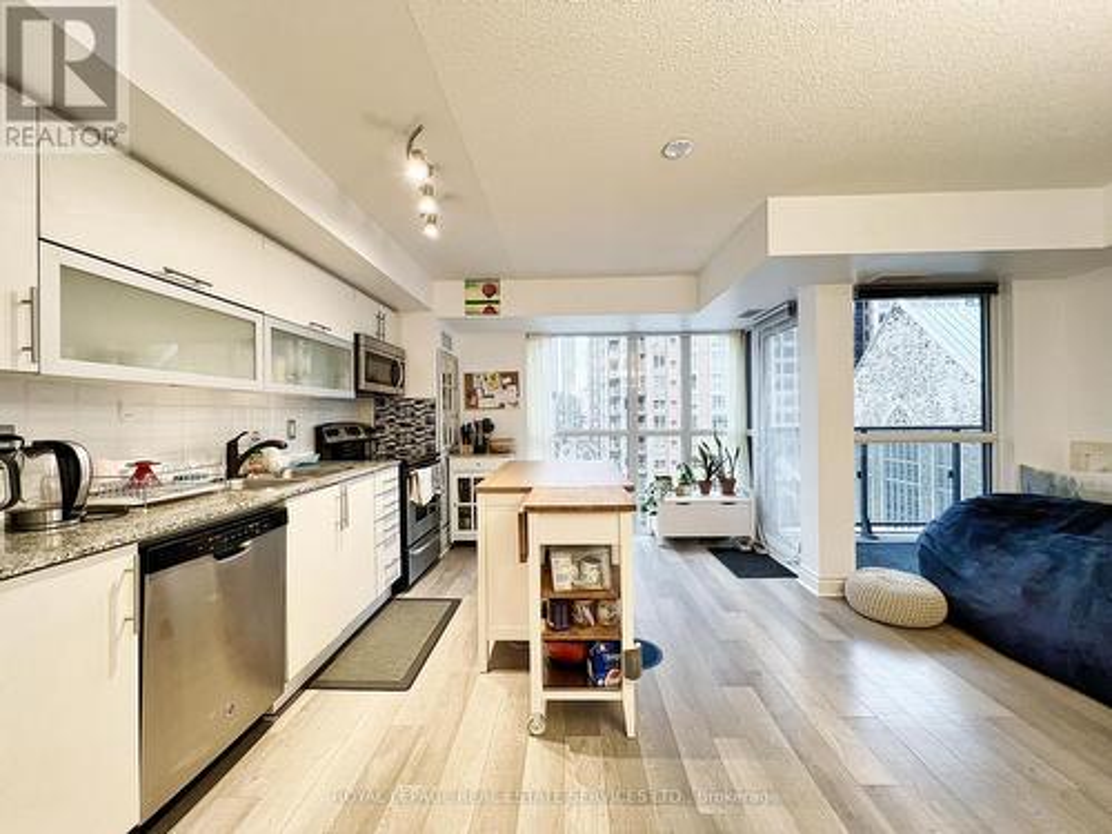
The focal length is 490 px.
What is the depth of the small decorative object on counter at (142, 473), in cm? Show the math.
Endpoints: (129, 479), (159, 479)
Physical span ≈ 11.6 cm
Apparent span = 159 − 129 = 30 px
Depth = focal length × physical span / apparent span = 490 × 11.6 / 30 = 189.5 cm
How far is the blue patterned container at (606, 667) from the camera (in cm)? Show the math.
Endpoints: (604, 641), (604, 687)
Physical span ≈ 18.6 cm
Apparent span = 687 − 641 = 46 px
Depth = focal length × physical span / apparent span = 490 × 18.6 / 46 = 198.1 cm
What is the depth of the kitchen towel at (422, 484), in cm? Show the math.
Endpoints: (422, 467), (422, 506)
Physical span ≈ 28.6 cm
Apparent span = 506 − 467 = 39 px
Depth = focal length × physical span / apparent span = 490 × 28.6 / 39 = 359.3 cm
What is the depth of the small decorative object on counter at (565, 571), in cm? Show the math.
Endpoints: (560, 551), (564, 592)
Physical span ≈ 16.5 cm
Apparent span = √((564 − 560)² + (592 − 551)²) = 41 px
Depth = focal length × physical span / apparent span = 490 × 16.5 / 41 = 197.2 cm
